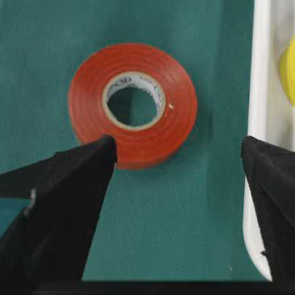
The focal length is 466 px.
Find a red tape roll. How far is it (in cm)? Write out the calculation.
Location: (87, 105)
Edge pixels: (79, 68), (186, 139)
Apparent size = sqrt((186 - 79)**2 + (139 - 68)**2) = 128 px
Real size ~ 7.4 cm
Distance from the camera = focal length * real size / apparent size = 466 * 7.4 / 128 = 26.9 cm
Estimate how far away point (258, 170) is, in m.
0.133
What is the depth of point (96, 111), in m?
0.264
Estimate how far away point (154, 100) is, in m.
0.291
